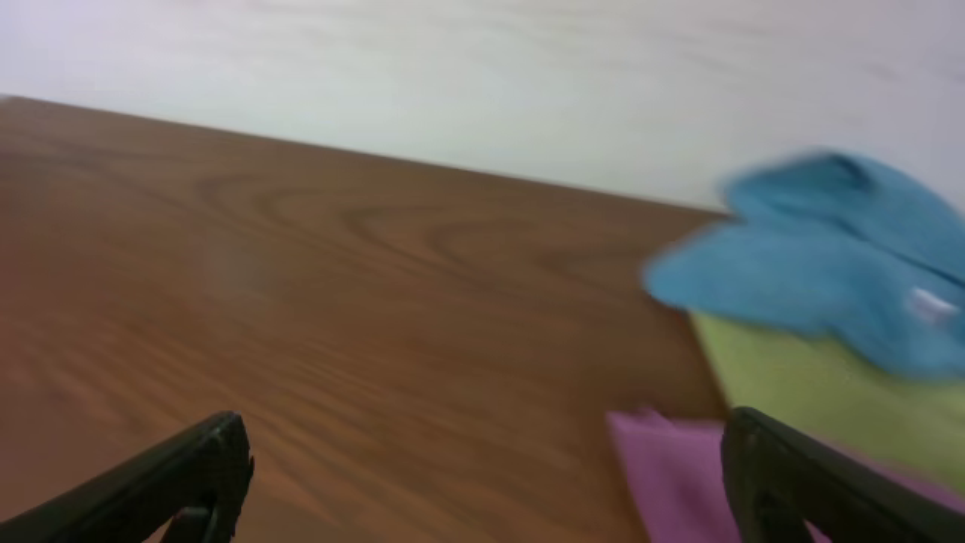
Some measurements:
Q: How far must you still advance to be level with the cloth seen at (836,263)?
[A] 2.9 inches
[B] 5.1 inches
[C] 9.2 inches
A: [C]
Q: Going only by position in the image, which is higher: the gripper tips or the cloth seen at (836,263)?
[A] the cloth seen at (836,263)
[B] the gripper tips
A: [A]
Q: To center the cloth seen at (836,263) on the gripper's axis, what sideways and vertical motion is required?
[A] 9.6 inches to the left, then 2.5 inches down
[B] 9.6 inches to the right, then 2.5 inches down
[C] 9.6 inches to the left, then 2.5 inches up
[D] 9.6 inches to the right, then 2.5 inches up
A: [B]
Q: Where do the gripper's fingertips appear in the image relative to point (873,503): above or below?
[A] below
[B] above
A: [B]
